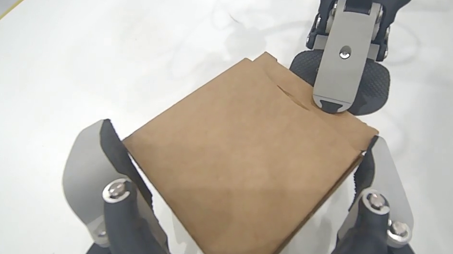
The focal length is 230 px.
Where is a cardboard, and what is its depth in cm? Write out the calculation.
Location: (244, 158)
Edges: (177, 216), (320, 110)
Span in pixels = √((320 − 177)² + (216 − 110)²) = 178 px
True span ≈ 8.3 cm
Depth = focal length × true span ÷ span in pixels = 230 × 8.3 ÷ 178 = 10.7 cm
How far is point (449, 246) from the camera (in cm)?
15.8
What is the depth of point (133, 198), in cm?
7.9
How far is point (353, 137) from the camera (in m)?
0.11
